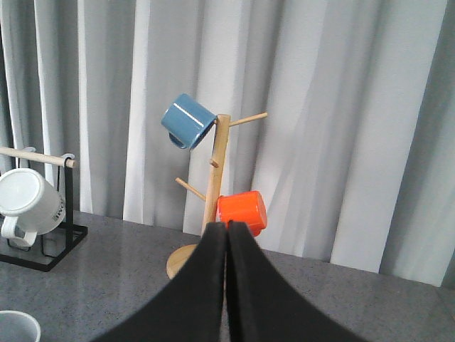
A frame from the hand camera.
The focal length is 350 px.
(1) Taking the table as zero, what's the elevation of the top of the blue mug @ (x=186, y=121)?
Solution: Its top is 298 millimeters up.
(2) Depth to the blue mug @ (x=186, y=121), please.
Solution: 547 millimeters, roughly.
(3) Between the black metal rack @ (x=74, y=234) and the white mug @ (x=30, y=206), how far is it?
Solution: Just about 179 millimeters.
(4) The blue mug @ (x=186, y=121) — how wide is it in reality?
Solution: I'd say 71 millimeters.
